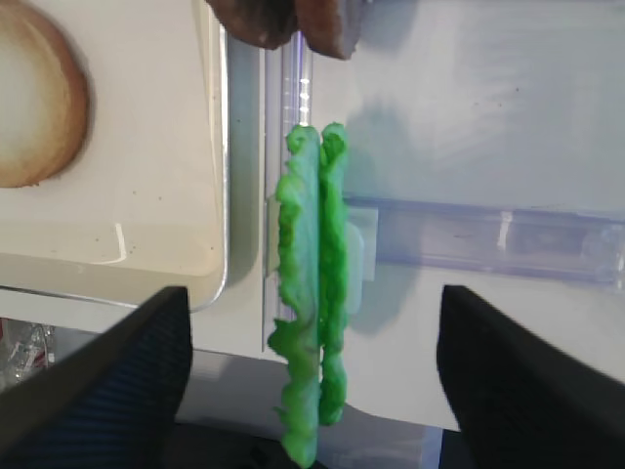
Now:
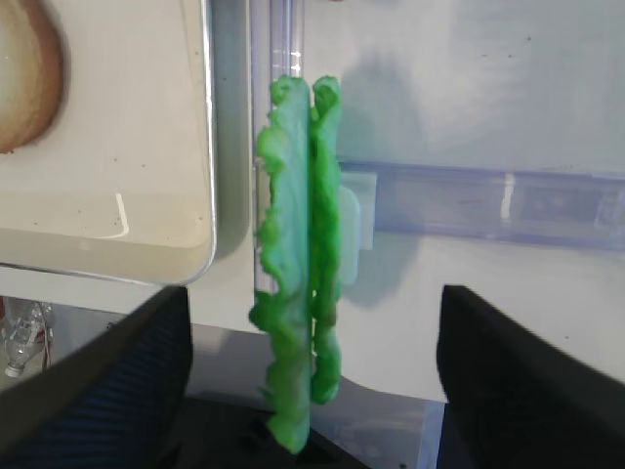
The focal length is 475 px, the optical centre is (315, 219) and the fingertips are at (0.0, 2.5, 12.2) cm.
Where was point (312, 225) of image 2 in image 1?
[321, 260]
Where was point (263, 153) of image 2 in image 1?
[281, 198]
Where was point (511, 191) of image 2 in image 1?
[507, 228]
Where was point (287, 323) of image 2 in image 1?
[301, 349]
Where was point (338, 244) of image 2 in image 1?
[345, 277]
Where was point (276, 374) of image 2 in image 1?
[291, 394]
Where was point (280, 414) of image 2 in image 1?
[293, 432]
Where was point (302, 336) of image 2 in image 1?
[313, 361]
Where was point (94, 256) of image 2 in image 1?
[106, 282]
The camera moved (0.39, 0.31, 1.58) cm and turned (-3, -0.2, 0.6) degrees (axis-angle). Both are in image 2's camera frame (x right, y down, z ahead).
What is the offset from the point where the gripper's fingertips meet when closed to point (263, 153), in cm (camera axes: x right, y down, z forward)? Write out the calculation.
Match in image 1: (281, 198)
Lens distortion: small
With the camera's turn undone = (281, 198) rotated by (3, 0.2, -0.6) degrees = (282, 173)
Disparity in y = 173 - 153 = 20 px
Pixels from centre = 173 - 219 = -46 px
Depth = (focal length × move down - pixels from centre × move ahead) / disparity = (475 × 0.31 - (-46) × 1.58) / 20 = (147.25 - (-72.68)) / 20 = 219.93 / 20 = 11.0 cm
Right of the camera = (x - centre x) × depth / focal length = (263 - 315) × 11.0 / 475 = -1.2 cm
Down from the camera = (y - centre y) × depth / focal length = (153 - 219) × 11.0 / 475 = -1.5 cm
From the fingertips = (right, down, depth) - fingertips = (-1.2, -1.5, 11.0) - (0.0, 2.5, 12.2) = (-1.2, -4.0, -1.2) cm
Would the fingertips close on that exact spot? no
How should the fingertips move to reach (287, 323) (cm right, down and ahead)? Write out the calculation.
Match in image 1: (301, 349)
Lens distortion: small
With the camera's turn undone = (301, 349) rotated by (3, 0.2, -0.6) degrees = (304, 323)
Disparity in x = 304 - 287 = 17 px
Pixels from centre = 304 - 315 = -11 px
Depth = (focal length × move right - pixels from centre × move ahead) / disparity = (475 × 0.39 - (-11) × 1.58) / 17 = (185.25 - (-17.38)) / 17 = 202.63 / 17 = 11.9 cm
Right of the camera = (x - centre x) × depth / focal length = (287 - 315) × 11.9 / 475 = -0.7 cm
Down from the camera = (y - centre y) × depth / focal length = (323 - 219) × 11.9 / 475 = 2.6 cm
From the fingertips = (right, down, depth) - fingertips = (-0.7, 2.6, 11.9) - (0.0, 2.5, 12.2) = (-0.7, 0.1, -0.3) cm
Would the fingertips close on that exact spot? yes
